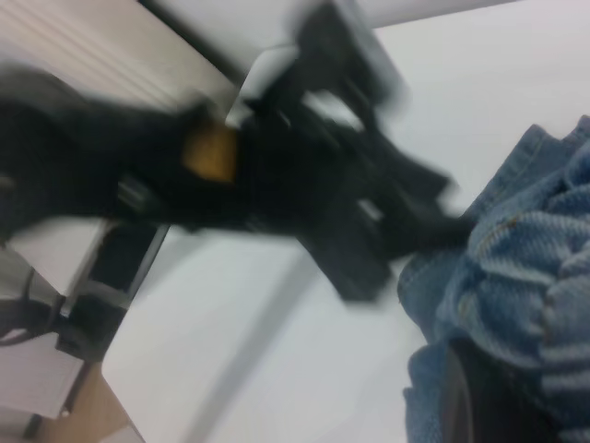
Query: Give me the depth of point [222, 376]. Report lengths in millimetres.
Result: 608mm
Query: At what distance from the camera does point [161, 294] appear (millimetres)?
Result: 789mm
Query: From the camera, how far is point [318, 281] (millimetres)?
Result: 557mm
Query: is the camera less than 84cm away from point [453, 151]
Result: Yes
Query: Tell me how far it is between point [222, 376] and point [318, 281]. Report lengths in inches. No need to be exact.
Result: 6in
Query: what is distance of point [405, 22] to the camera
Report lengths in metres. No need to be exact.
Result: 0.65m
